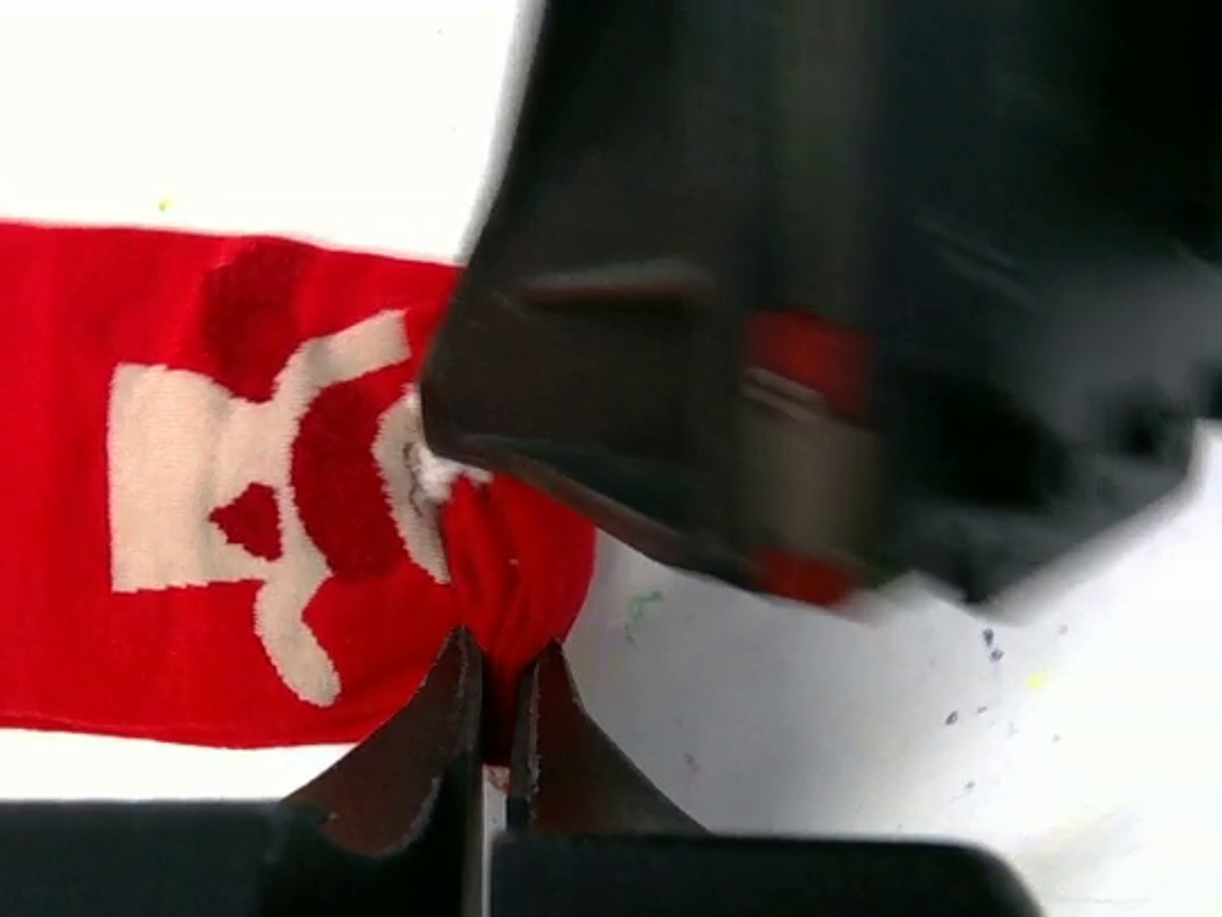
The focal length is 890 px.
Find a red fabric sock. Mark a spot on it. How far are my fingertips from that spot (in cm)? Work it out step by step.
Where the fingertips would meet: at (513, 654), depth ≈ 14.9 cm
Red fabric sock: at (132, 508), depth ≈ 13.5 cm
Ahead = object depth - fingertip depth = 13.5 - 14.9 = -1.4 cm
Right of the fingertips ≈ -5.8 cm
Down from the fingertips ≈ -2.4 cm
Total distance = sqrt(ahead^2 + right^2 + down^2) = sqrt((-1.4)^2 + (-5.8)^2 + (-2.4)^2) = 6.4 cm
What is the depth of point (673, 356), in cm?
9.3
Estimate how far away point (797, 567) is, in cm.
6.0
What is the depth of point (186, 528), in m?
0.136
